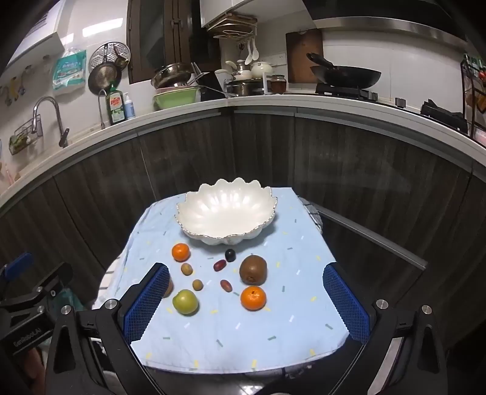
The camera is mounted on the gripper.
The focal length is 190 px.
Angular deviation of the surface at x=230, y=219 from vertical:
89°
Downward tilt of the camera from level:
30°
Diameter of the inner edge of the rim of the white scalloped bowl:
26.7 cm
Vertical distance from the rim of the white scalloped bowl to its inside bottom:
6.1 cm
